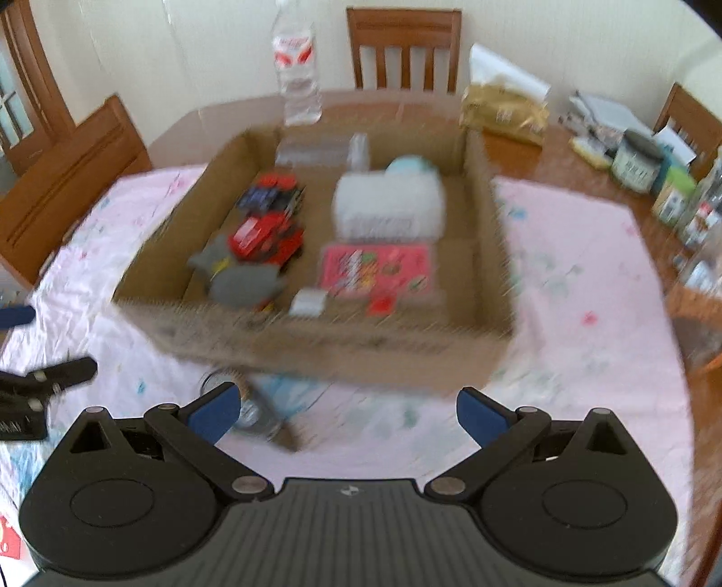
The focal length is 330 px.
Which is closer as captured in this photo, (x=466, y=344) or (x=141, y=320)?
(x=466, y=344)

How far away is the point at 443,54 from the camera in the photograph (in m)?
0.870

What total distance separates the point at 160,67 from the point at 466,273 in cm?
162.8

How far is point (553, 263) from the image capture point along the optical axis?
0.268m

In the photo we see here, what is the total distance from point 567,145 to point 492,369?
457 millimetres

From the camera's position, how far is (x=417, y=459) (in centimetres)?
19.2

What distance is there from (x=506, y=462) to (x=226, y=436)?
196mm

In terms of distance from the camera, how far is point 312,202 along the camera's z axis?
32.0cm

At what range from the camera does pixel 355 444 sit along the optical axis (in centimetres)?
20.2

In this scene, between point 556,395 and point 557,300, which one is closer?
point 556,395

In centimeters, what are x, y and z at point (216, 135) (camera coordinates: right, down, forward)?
(-23.0, -30.1, 49.1)

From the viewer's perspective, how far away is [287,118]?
464mm

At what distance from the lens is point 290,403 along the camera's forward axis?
0.723 ft

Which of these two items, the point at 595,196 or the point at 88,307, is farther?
the point at 595,196

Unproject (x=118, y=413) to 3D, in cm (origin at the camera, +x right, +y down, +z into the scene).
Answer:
(-19.3, 8.6, 22.1)

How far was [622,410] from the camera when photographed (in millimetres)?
185

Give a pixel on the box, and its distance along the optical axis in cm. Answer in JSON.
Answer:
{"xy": [343, 343], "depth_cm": 17.3}

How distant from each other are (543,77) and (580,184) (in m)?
0.958
